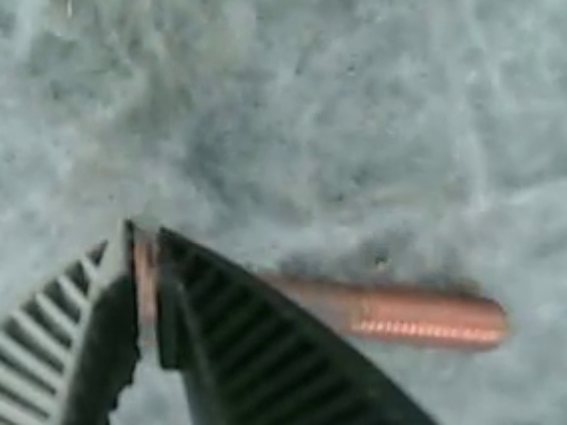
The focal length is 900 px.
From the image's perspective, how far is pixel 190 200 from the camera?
0.484ft

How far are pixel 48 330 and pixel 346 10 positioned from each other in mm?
72

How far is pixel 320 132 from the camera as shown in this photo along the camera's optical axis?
0.487 feet

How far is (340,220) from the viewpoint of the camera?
0.152m

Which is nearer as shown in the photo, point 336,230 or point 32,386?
point 32,386

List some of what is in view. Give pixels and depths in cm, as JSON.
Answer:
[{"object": "copper bolt", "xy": [398, 316], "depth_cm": 15.5}]

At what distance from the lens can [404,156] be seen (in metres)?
0.151

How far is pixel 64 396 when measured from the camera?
0.310 ft

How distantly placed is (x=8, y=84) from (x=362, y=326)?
0.070m

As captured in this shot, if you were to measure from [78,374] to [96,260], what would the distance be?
0.025 metres

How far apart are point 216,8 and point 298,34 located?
0.046 ft

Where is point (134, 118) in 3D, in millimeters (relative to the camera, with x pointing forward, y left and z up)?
(143, 24, 15)

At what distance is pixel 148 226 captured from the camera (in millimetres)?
147

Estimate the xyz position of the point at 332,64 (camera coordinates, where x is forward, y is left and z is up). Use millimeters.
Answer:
(146, -8, 24)

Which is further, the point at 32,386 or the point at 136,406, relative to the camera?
the point at 136,406

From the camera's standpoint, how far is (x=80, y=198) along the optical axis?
5.70 inches

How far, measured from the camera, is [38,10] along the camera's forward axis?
13.7 centimetres
